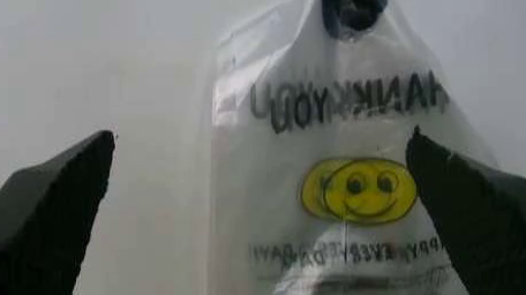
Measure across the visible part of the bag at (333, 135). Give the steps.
Real size ≈ 30.9 cm
Opposite edges: (212, 133), (477, 138)
Size in pixels = √((477 - 212)² + (138 - 133)²) = 265 px
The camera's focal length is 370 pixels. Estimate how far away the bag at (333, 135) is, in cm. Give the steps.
Distance from the camera = focal length · real size / size in pixels = 370 · 30.9 / 265 = 43.1 cm
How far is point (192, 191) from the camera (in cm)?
45.7
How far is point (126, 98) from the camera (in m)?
0.428
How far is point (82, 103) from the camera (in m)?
0.421
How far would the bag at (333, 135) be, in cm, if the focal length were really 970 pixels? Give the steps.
Distance from the camera = focal length · real size / size in pixels = 970 · 30.9 / 265 = 113.1 cm
